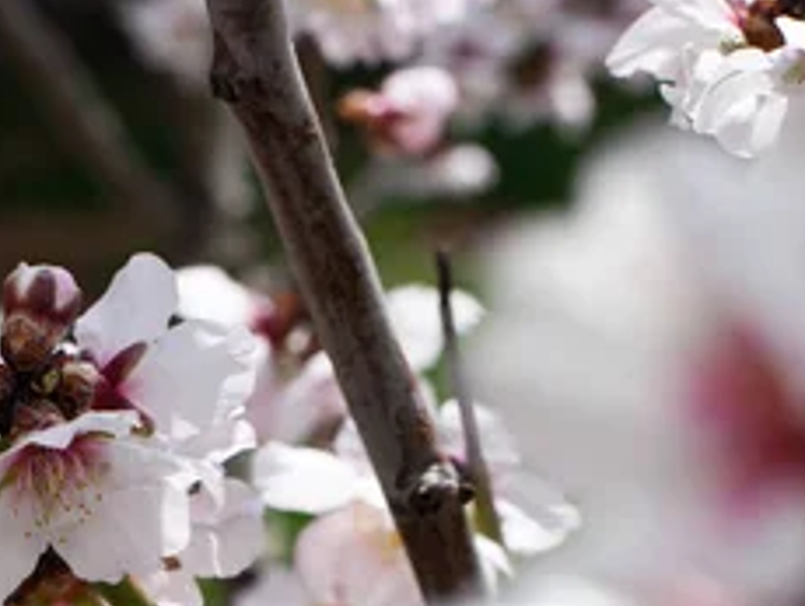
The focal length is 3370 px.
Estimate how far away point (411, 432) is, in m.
0.445
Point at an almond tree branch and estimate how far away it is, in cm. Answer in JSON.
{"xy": [313, 180], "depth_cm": 42.9}
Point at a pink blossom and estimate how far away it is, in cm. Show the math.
Position in the image: (701, 373)
Endpoints: (607, 155), (799, 604)
Apparent size = √((799 - 607)² + (604 - 155)²) = 488 px
Physical size ≈ 4.1 cm
Depth = focal length · physical size / apparent size = 3370 · 4.1 / 488 = 28.3 cm
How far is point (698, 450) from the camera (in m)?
0.280
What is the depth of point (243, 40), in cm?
42.0
